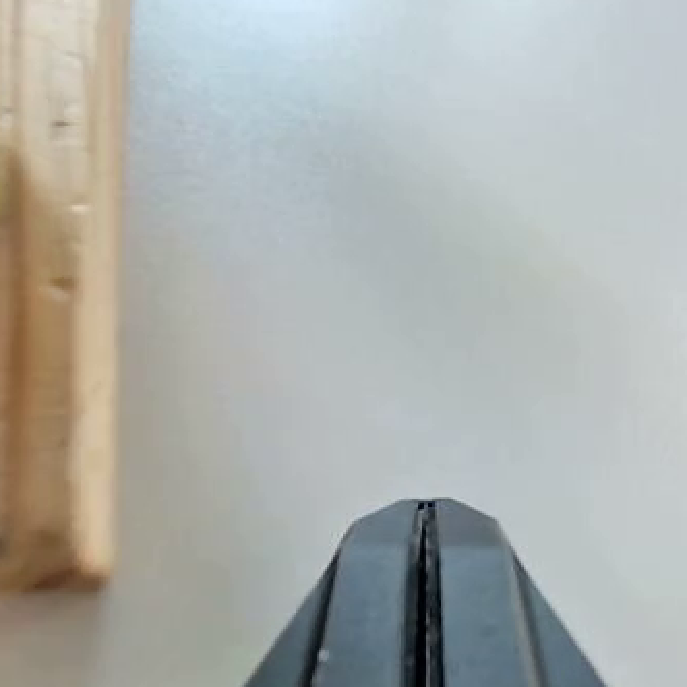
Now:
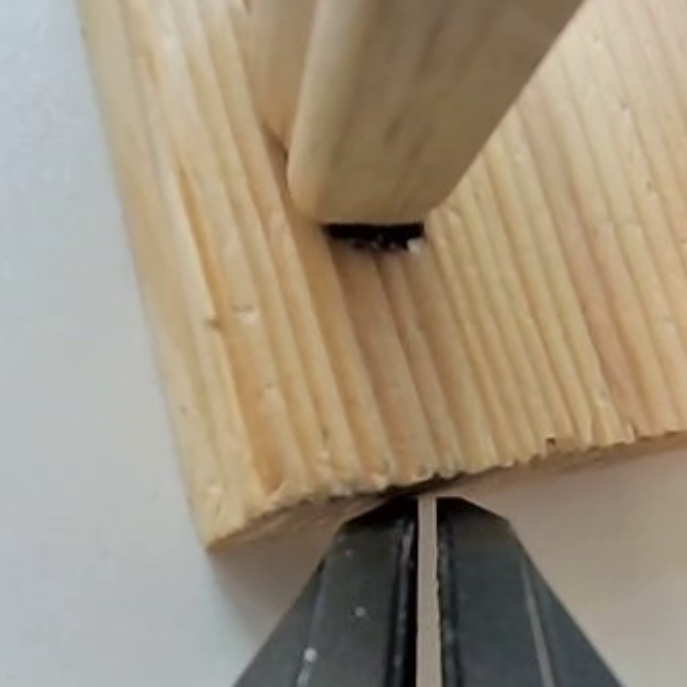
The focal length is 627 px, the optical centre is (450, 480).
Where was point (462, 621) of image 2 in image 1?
on the gripper
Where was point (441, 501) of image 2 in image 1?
on the gripper
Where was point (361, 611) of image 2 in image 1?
on the gripper
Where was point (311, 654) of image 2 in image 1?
on the gripper
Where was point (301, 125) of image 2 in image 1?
out of view
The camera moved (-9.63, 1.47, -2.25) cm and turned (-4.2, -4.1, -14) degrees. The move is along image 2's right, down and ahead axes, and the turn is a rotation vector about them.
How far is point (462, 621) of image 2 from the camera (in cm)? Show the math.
In image 1: it moves with the camera, so can't triangulate
Estimated depth ≈ 6.6 cm
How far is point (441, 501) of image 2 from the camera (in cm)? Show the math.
In image 1: it moves with the camera, so can't triangulate
Estimated depth ≈ 8.6 cm
